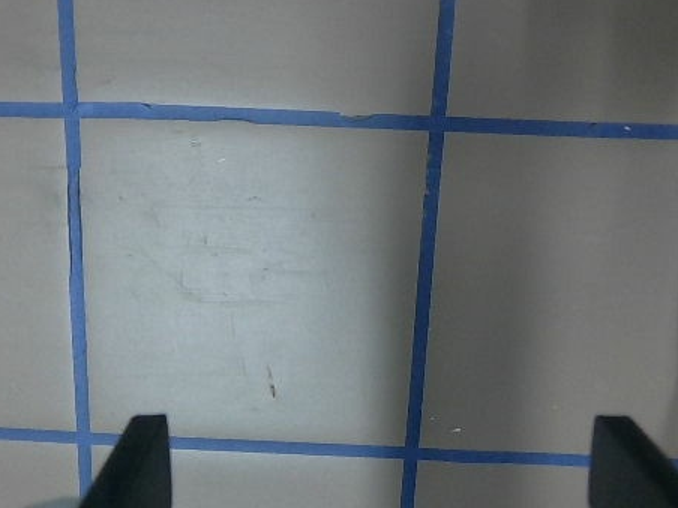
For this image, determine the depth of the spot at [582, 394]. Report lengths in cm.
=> Approximately 50.0 cm
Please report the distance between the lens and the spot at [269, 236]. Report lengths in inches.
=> Approximately 18.7 in
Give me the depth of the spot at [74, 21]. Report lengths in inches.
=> Approximately 17.4 in
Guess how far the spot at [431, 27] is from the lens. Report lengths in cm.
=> Approximately 44.2 cm
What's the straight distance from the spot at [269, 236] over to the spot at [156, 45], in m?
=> Approximately 0.143 m
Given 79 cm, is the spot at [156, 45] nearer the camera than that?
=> Yep
